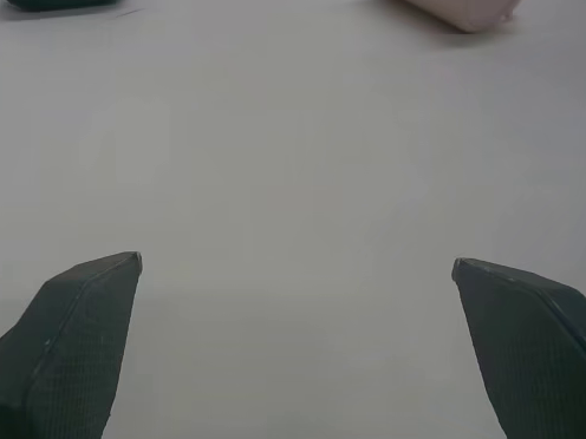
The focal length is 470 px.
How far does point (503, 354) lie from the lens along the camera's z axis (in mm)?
81

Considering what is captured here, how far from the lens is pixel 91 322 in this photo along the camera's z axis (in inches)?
2.79

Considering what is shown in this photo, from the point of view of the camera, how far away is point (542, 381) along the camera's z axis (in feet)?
0.231

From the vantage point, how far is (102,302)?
7.6 cm

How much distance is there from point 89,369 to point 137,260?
3.2 centimetres

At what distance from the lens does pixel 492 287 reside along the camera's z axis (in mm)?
89

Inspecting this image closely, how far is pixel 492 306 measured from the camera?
88 mm

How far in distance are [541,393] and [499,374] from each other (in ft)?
0.038

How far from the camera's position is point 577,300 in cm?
7.4

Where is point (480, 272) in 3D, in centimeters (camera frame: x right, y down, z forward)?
(3.7, 1.1, 9.5)

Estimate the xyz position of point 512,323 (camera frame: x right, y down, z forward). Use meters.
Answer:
(0.037, 0.018, 0.080)

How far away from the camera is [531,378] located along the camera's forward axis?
0.073m

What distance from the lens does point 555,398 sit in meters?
0.067

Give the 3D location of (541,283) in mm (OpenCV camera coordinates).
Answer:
(42, 11, 79)

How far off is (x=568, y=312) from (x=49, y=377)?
0.243 feet
